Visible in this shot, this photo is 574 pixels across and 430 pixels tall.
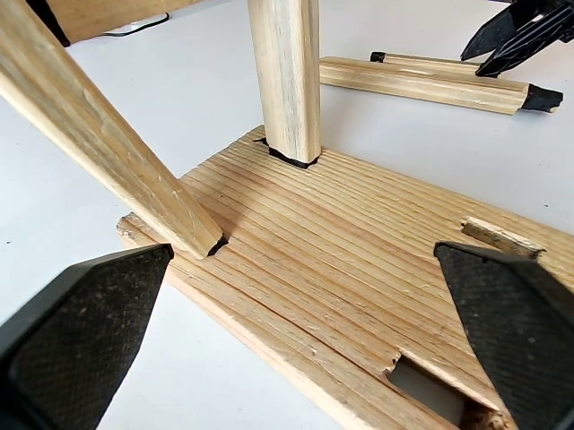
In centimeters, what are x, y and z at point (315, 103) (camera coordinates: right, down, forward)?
(1.2, -7.6, 16.0)

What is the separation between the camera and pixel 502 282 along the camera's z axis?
0.207 ft

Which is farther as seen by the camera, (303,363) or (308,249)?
(308,249)

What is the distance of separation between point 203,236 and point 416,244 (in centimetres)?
11.0

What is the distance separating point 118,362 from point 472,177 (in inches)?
9.05

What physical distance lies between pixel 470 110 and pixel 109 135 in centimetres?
29.1

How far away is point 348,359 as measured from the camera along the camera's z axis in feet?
0.357

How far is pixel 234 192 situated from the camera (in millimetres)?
175

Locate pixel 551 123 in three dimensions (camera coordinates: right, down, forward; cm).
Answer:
(22.7, -9.7, 23.9)

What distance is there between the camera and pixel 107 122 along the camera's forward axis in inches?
3.47

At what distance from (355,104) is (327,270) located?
0.683 feet

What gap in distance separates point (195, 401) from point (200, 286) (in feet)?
0.166

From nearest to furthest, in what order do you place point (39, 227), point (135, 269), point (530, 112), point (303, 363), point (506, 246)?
point (135, 269) < point (303, 363) < point (506, 246) < point (39, 227) < point (530, 112)

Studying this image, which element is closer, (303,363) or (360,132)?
(303,363)

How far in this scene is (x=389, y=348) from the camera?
111 millimetres

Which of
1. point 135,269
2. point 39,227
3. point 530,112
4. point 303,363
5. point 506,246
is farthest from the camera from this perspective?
point 530,112

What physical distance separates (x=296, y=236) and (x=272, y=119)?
81 millimetres

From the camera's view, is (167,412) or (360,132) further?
(360,132)

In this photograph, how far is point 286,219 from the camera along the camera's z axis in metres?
0.158

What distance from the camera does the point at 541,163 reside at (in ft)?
0.676

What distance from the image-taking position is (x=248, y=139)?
0.698 feet

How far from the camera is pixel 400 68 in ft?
0.908

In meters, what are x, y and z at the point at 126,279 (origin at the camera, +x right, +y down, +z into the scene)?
(-0.045, 0.012, 0.072)
